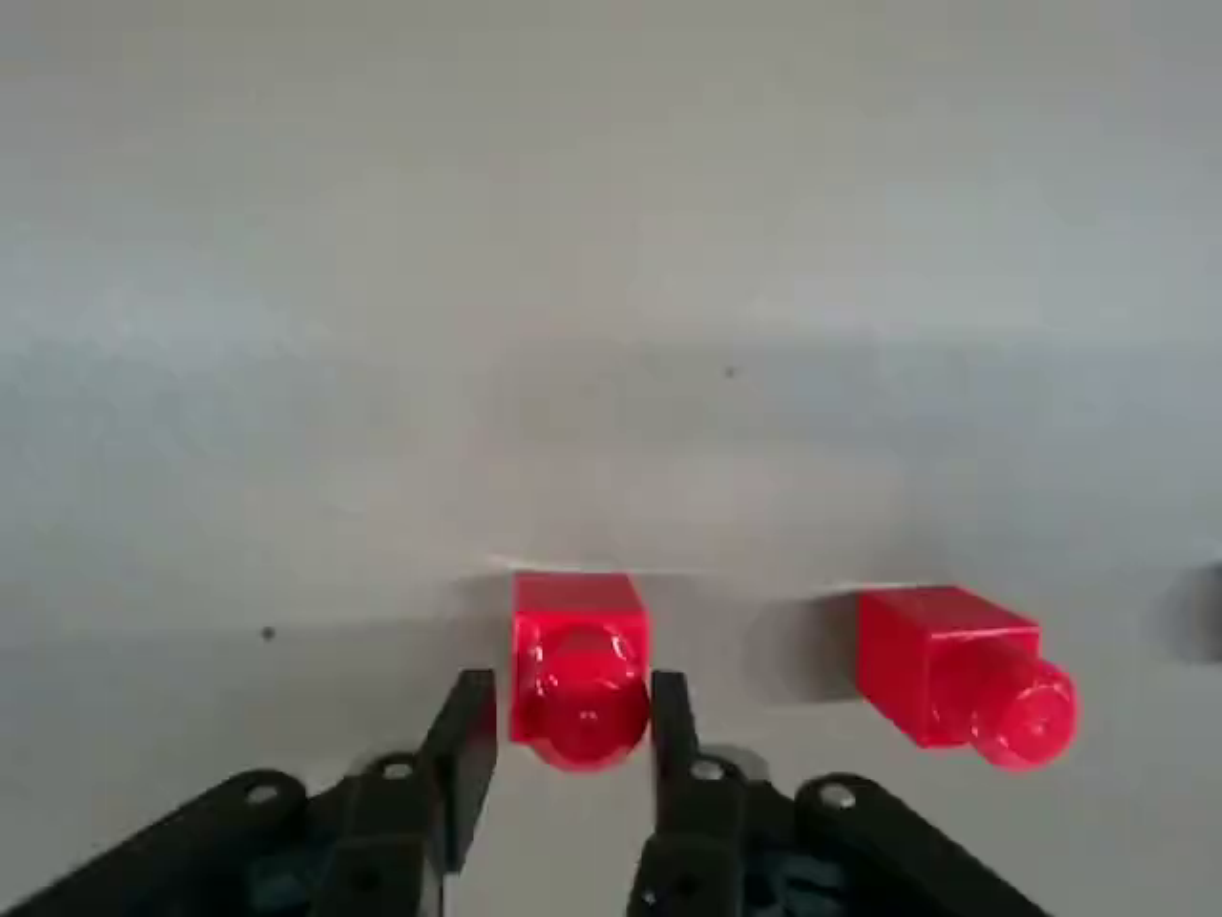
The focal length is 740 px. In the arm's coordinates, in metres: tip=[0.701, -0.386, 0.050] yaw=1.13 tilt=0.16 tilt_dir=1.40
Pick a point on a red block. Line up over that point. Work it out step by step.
Red block: at (951, 669)
Going straight down, the gripper lands at: (575, 709)
Gap right in the picture ≈ 0.093 m
Gap up in the picture ≈ 0.000 m
Picture right, in the arm's axes = (cos(yaw), sin(yaw)) = (cos(1.13), sin(1.13)) = (0.427, 0.904)
Picture up, in the arm's axes = (-sin(yaw), cos(yaw)) = (-0.904, 0.427)
Move = gap right * picture right + gap up * picture up = 0.093 * (0.427, 0.904) + 0.000 * (-0.904, 0.427) = (0.040, 0.084) m
Goal = tip + move = (0.701, -0.386) + (0.040, 0.084) = (0.741, -0.302) m
Distance to move = sqrt(0.040^2 + 0.084^2) = 0.093 m
Lined up already (within 0.02 m)? 0.093 >= 0.02, so no
